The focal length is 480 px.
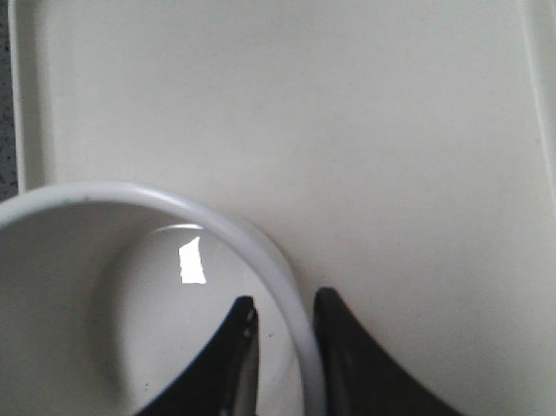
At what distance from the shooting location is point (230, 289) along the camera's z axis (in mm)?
189

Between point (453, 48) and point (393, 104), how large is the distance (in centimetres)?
3.6

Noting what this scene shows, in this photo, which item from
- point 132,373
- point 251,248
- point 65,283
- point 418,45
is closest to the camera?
point 251,248

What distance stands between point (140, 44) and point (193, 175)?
0.198ft

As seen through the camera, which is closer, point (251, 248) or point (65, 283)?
point (251, 248)

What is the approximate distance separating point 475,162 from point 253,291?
0.107 metres

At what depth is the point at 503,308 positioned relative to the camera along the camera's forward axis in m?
0.197

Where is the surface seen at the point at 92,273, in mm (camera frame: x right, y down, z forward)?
(-66, 23, 173)

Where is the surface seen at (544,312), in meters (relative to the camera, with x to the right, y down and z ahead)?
(0.109, 0.043, 0.197)

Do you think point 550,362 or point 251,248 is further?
point 550,362

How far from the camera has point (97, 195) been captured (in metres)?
0.103

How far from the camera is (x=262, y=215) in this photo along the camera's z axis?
19.7 cm

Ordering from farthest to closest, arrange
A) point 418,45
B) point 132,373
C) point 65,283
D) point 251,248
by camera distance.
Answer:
1. point 418,45
2. point 132,373
3. point 65,283
4. point 251,248

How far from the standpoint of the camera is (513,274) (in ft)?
0.652

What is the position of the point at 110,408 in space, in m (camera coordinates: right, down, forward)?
(-0.059, 0.070, 0.171)

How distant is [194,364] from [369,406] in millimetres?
31

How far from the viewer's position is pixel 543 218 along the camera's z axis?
0.201 metres

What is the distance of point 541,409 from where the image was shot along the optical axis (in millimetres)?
194

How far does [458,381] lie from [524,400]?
0.028m

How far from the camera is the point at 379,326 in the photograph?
0.640 ft

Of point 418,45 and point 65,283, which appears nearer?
point 65,283

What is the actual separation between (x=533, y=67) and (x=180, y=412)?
0.204 metres

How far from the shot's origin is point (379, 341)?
19.4cm
